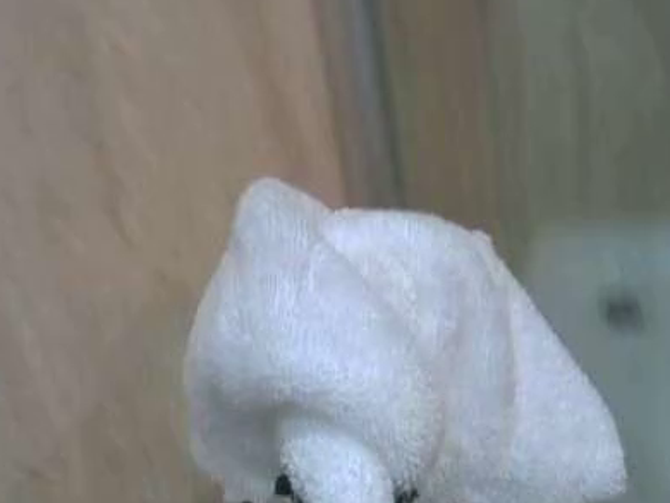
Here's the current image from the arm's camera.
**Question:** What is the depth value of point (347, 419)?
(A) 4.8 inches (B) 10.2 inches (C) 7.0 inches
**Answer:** C

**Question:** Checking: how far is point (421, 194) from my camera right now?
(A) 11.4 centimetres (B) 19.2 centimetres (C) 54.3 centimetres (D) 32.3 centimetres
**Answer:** C

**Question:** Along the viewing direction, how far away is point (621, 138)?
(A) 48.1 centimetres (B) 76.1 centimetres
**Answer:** A

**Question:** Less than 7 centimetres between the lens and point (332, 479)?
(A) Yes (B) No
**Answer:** B

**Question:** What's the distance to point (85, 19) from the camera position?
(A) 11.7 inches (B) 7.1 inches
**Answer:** A

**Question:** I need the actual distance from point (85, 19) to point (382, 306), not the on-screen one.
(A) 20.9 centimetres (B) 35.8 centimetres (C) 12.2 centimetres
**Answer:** A

